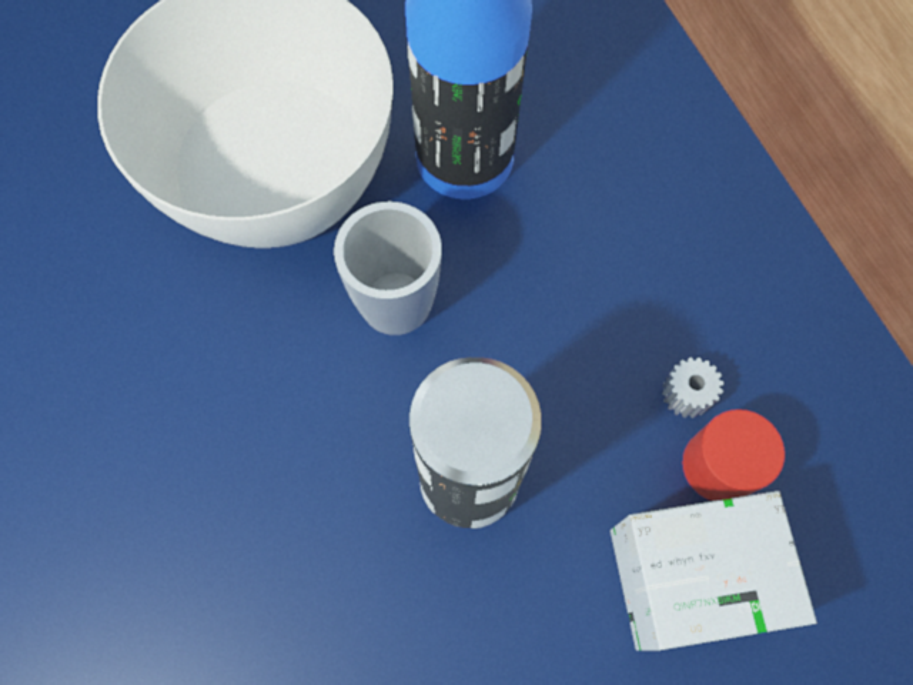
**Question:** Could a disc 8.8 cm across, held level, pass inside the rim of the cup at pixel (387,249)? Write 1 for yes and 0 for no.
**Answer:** 0

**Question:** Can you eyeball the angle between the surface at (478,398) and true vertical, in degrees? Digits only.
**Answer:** 90

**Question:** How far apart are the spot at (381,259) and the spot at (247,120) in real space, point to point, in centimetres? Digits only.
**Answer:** 13.6

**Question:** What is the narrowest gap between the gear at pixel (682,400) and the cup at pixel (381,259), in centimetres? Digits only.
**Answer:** 13.6

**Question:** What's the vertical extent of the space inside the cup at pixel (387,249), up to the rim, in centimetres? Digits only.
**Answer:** 6.7

